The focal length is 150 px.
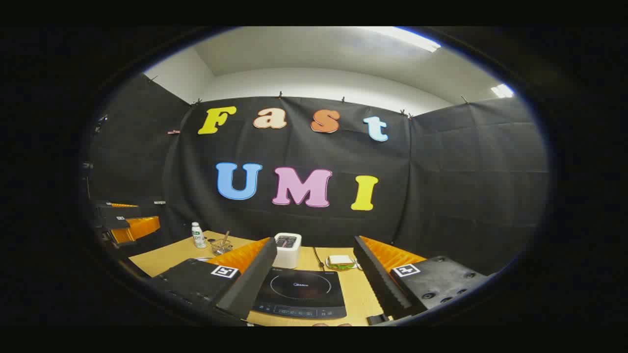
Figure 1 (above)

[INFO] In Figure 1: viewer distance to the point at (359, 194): 96.7 cm.
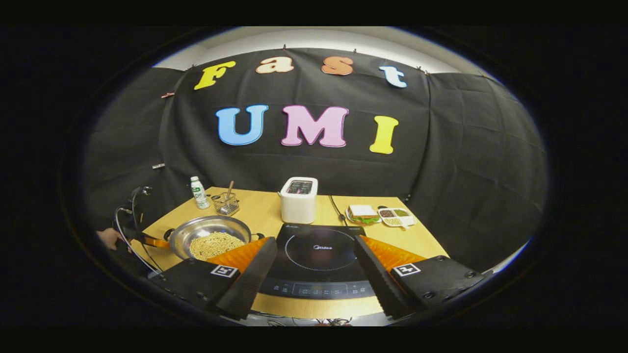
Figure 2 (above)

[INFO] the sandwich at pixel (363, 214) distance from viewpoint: 54.4 cm.
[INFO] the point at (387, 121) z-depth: 73.7 cm.
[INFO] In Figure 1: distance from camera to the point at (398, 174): 97.8 cm.
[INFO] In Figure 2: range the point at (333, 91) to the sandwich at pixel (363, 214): 76.2 cm.
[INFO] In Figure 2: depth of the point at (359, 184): 93.5 cm.
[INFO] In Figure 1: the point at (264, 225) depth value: 93.2 cm.
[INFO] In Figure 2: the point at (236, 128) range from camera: 76.1 cm.
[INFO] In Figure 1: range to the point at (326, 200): 95.5 cm.
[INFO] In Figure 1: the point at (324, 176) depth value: 95.0 cm.
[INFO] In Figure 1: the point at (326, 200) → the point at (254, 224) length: 52.3 cm.
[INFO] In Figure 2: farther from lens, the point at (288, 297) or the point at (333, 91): The point at (333, 91).
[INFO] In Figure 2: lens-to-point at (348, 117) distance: 73.8 cm.
